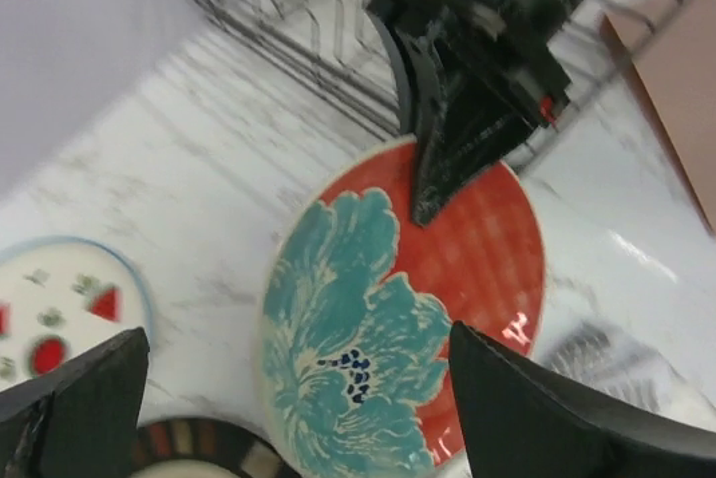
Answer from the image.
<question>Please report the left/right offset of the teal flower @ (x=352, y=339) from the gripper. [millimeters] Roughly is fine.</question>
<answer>For the teal flower @ (x=352, y=339): 31 mm to the right.</answer>
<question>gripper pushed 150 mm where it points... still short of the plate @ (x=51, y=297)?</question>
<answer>yes</answer>
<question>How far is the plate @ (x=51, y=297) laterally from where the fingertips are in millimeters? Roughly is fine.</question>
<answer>Roughly 227 mm to the left for the plate @ (x=51, y=297).</answer>
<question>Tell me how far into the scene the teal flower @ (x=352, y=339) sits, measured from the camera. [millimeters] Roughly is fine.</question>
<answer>I'd estimate 306 mm.</answer>
